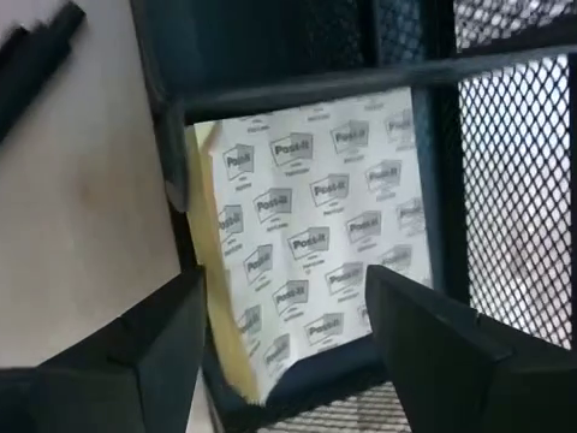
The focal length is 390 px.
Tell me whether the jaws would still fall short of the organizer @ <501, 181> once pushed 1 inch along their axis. yes
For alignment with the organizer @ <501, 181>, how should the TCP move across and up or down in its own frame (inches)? right by 3.4, then up by 0.6
